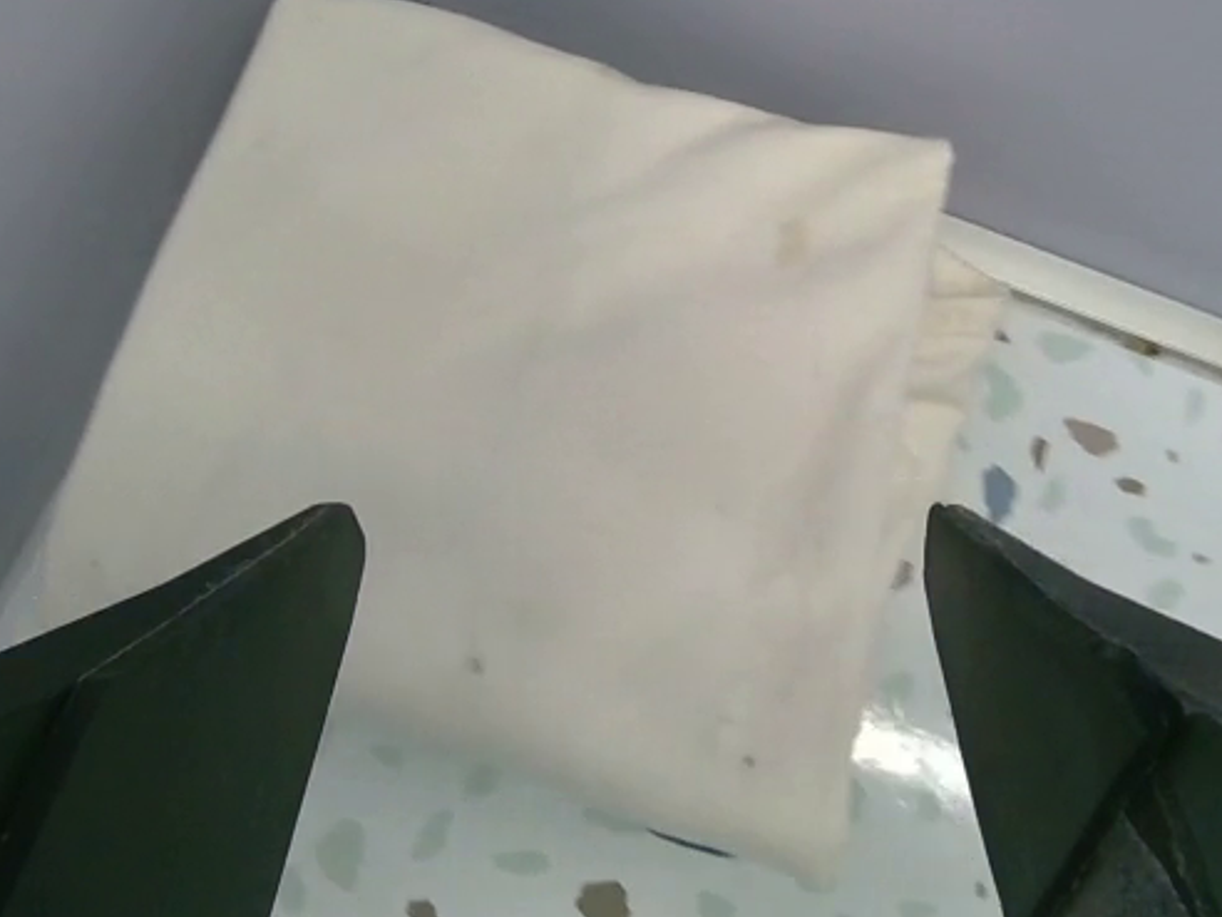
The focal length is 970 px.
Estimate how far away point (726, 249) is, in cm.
31.1
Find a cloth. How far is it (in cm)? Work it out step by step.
Position in the image: (622, 349)
Opposite edges: (426, 737), (639, 85)
Span in pixels = √((639 - 426)² + (737 - 85)²) = 686 px
Actual span ≈ 21.5 cm
Distance from the camera = focal length · actual span / span in pixels = 970 · 21.5 / 686 = 30.4 cm
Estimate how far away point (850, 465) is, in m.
0.289
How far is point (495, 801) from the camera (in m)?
0.308
